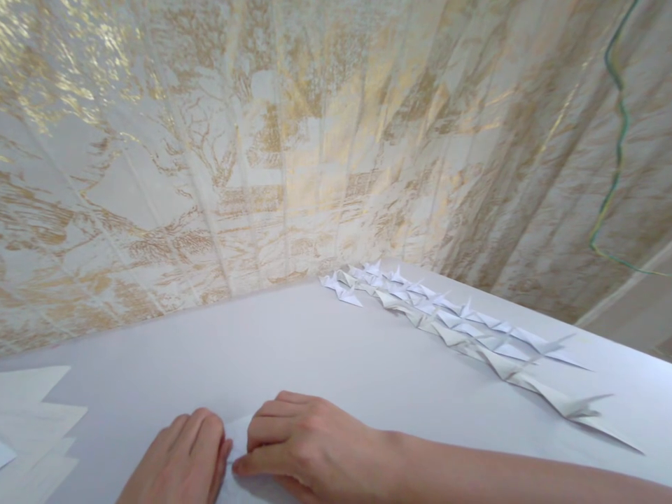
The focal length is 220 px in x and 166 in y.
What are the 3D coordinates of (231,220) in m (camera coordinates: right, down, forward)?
(-0.169, -0.069, 0.332)

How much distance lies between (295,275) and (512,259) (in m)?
0.824

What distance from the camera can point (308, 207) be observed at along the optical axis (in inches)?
16.05

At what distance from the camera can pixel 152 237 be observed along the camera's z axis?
275 millimetres

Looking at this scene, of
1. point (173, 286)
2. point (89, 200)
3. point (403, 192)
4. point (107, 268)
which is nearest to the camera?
point (89, 200)

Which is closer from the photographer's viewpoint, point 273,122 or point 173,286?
point 273,122

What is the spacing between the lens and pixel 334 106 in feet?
1.085

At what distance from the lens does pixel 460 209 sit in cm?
73.9

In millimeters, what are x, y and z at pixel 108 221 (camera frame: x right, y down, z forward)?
(-294, -53, 237)

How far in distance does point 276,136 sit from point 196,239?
0.766 feet

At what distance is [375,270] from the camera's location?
60.3cm

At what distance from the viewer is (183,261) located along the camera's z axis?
1.062ft

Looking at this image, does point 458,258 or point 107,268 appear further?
point 458,258

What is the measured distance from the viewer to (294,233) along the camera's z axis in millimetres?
431

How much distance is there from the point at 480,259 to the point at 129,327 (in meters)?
1.171

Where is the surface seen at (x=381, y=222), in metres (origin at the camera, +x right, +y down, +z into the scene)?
(0.113, -0.100, 0.605)

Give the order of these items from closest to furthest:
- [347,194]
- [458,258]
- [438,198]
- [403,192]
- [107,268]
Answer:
1. [107,268]
2. [347,194]
3. [403,192]
4. [438,198]
5. [458,258]

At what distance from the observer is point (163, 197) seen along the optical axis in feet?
0.845

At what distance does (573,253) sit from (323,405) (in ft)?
3.247

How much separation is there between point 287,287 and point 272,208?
25.9cm

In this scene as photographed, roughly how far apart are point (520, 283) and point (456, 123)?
0.767 m

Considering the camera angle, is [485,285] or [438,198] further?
[485,285]

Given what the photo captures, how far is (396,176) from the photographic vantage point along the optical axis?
529 mm
